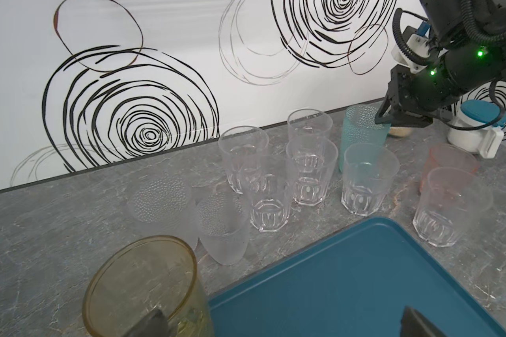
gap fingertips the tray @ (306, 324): 25.6cm.
